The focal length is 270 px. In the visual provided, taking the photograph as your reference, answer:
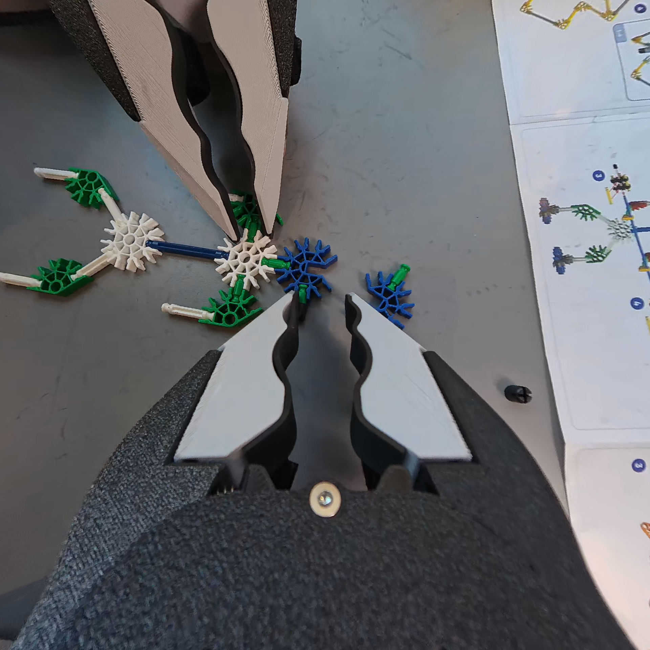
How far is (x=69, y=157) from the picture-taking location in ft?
0.621

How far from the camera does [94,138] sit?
0.190 meters

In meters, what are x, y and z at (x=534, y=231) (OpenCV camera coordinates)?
(0.122, -0.055, 0.159)

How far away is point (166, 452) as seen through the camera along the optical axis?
0.209 ft

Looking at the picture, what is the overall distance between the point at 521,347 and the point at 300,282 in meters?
0.129

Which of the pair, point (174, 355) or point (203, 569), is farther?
point (174, 355)

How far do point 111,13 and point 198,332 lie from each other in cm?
13.8

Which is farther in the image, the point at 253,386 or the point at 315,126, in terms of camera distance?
the point at 315,126

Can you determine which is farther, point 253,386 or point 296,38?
point 296,38

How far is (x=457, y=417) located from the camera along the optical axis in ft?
0.238

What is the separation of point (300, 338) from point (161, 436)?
0.099 meters

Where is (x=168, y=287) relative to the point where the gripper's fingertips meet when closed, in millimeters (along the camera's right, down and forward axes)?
(-98, -9, 18)

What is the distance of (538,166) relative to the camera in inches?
6.50

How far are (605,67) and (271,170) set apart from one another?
0.720ft

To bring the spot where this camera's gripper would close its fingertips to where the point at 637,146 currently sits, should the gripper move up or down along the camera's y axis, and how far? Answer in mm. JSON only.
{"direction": "up", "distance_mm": 92}

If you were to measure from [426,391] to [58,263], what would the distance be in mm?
225

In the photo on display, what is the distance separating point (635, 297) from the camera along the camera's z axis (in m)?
0.150

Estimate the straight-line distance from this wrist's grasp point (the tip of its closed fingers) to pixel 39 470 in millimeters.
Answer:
194

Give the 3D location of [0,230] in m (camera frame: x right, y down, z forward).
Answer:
(-0.220, -0.064, 0.184)

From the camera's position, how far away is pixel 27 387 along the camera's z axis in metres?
0.167

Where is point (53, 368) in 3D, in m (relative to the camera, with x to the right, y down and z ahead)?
(-0.167, 0.027, 0.168)

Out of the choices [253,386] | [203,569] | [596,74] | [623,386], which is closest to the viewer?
[203,569]

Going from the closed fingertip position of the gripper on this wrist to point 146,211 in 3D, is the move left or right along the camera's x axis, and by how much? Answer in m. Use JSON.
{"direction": "left", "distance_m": 0.117}

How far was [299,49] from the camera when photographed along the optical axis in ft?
0.540

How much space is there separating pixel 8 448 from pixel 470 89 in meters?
0.360

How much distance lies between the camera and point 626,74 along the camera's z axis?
16.8 cm

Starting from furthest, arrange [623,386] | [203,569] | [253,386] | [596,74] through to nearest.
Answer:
[596,74], [623,386], [253,386], [203,569]
